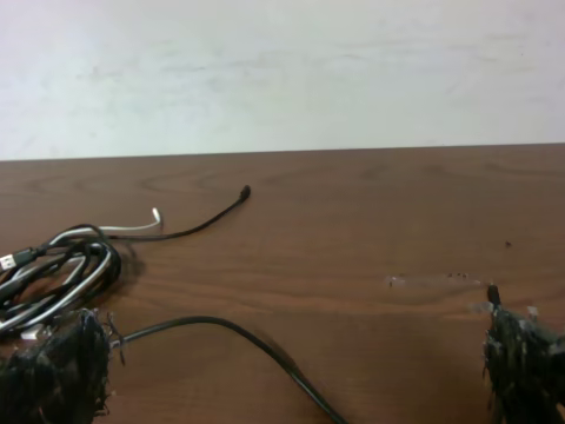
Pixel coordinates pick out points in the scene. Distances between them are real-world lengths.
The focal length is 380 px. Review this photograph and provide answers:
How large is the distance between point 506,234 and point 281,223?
23.6 centimetres

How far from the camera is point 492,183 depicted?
1.542 feet

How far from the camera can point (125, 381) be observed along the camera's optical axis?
11.20 inches

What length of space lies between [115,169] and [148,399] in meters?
0.442

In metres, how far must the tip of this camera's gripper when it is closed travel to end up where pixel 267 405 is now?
0.188

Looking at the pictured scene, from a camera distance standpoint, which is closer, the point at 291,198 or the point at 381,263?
the point at 381,263

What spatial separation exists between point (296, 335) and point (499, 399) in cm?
22.5

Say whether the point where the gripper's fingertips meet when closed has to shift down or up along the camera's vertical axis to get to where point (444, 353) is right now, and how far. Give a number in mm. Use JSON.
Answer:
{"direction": "down", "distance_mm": 69}

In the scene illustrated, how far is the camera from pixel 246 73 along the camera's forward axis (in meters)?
0.547

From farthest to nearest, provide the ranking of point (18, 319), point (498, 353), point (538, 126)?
point (538, 126)
point (18, 319)
point (498, 353)

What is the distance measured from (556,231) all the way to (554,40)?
0.261 m

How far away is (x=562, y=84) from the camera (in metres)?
0.492

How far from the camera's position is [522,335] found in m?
0.082

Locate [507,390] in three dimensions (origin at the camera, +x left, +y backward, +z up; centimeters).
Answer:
(-5.2, -8.6, -4.1)

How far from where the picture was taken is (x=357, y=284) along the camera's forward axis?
34.5 centimetres

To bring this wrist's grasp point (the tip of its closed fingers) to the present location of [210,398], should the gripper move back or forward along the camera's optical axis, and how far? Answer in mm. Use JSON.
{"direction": "forward", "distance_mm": 170}

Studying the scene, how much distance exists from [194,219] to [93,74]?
31.2 cm

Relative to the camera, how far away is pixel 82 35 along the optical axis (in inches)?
22.03

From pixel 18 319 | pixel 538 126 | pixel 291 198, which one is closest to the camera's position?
pixel 18 319

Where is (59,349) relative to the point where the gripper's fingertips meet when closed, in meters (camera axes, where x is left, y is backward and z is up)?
(0.045, 0.019, 0.007)

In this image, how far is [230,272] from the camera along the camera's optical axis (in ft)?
1.237

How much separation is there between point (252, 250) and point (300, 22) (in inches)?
12.28

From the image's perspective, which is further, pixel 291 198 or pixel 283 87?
pixel 283 87

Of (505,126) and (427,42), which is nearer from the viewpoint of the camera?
(427,42)

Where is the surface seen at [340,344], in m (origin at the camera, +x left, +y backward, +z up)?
(-0.045, -0.292, -0.101)

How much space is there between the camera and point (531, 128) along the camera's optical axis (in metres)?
0.524

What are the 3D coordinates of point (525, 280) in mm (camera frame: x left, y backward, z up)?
(-212, -328, -60)
